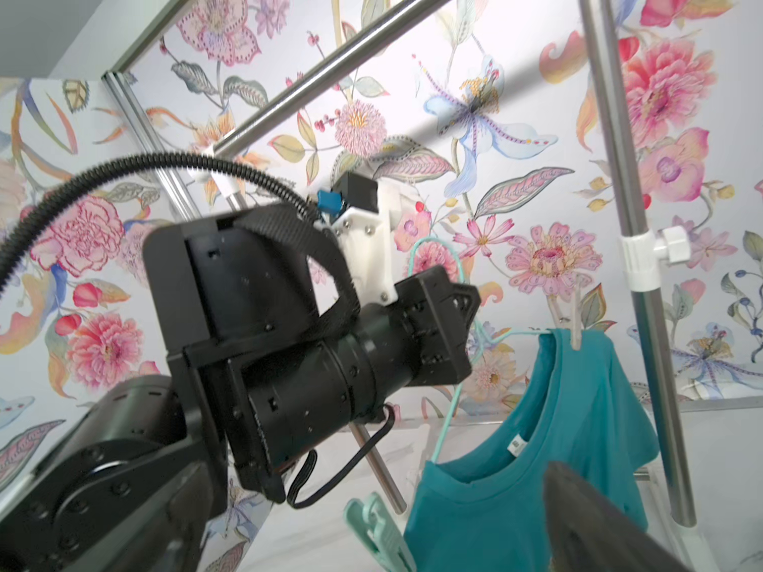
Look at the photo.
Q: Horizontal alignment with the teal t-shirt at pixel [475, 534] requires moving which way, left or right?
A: right
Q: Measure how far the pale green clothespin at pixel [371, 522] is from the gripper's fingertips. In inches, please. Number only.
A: 4.2
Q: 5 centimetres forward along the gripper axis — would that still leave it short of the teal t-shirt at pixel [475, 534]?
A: Yes.
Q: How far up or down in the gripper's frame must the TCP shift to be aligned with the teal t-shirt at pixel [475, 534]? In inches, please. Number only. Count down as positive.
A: 6.4
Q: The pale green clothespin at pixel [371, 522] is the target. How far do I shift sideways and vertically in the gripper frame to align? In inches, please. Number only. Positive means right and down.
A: -0.1, 3.8
